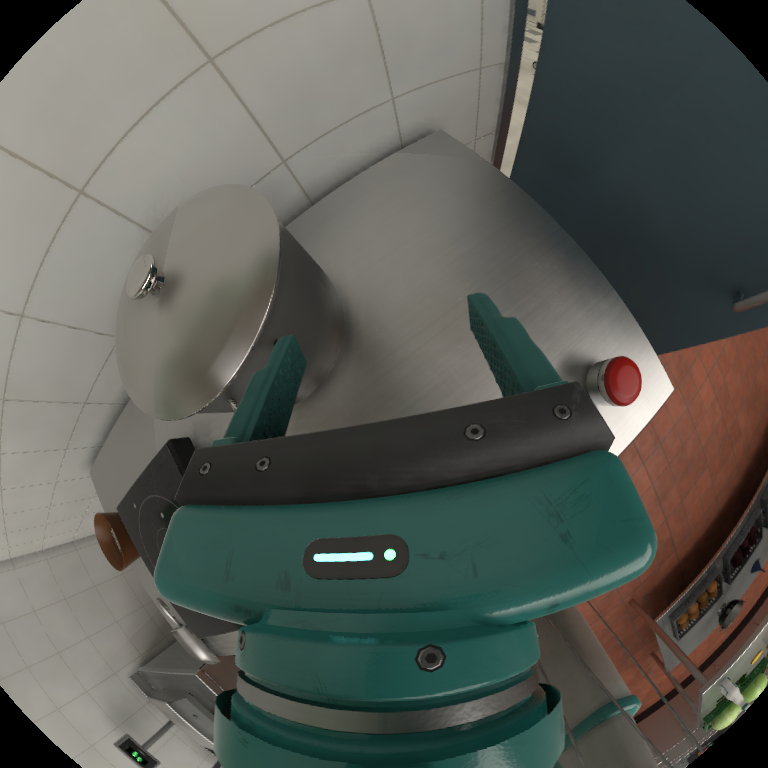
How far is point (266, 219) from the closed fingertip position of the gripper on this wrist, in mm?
153

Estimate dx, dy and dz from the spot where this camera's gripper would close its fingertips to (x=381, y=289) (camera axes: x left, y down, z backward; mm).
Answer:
(2, -101, -239)

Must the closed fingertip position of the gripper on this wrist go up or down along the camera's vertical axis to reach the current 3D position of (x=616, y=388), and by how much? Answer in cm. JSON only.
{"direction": "down", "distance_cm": 3.4}

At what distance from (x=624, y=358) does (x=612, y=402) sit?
56mm

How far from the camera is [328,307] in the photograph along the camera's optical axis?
1.070ft

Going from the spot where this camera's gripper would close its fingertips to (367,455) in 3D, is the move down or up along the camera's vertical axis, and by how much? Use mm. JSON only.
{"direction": "down", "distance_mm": 44}

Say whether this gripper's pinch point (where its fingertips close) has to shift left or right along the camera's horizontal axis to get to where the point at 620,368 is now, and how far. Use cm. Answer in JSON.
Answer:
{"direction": "right", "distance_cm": 28.1}

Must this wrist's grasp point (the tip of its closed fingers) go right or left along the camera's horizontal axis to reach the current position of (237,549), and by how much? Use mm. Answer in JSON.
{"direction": "left", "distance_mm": 29}

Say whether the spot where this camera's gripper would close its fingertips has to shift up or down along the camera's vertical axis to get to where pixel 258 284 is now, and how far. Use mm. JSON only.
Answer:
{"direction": "up", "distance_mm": 46}

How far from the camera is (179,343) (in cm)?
19.4

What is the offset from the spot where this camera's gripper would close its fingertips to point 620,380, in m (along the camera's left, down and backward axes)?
(-0.280, 0.024, -0.119)

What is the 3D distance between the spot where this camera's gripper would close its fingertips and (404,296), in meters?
0.25

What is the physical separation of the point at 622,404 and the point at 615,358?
0.185 feet

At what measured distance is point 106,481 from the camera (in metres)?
0.49

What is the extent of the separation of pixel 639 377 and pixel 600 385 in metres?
0.06

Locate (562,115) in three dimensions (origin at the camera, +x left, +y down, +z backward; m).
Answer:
(-0.358, -0.539, -0.333)

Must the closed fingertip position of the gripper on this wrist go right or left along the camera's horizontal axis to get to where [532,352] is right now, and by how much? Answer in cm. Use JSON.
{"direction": "right", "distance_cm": 5.2}

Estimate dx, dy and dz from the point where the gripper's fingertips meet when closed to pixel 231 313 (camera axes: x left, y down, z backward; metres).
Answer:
(0.112, -0.024, -0.044)

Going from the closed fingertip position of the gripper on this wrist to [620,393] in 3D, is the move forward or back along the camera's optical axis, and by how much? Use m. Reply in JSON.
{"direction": "forward", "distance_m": 0.118}

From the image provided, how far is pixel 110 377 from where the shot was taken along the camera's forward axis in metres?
0.41
